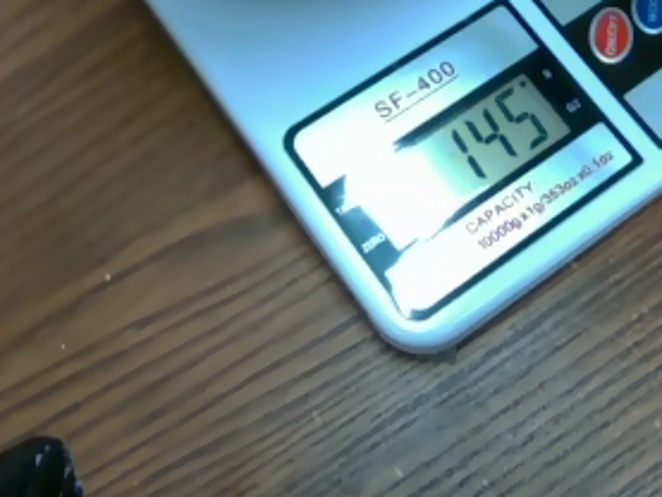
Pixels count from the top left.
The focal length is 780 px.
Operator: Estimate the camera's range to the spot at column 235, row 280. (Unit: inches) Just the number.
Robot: 7.8
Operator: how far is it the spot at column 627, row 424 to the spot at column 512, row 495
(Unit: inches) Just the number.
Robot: 1.2
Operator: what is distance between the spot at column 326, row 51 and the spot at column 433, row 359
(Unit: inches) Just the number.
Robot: 3.1
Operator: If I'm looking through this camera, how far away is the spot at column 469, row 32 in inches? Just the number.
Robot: 7.4
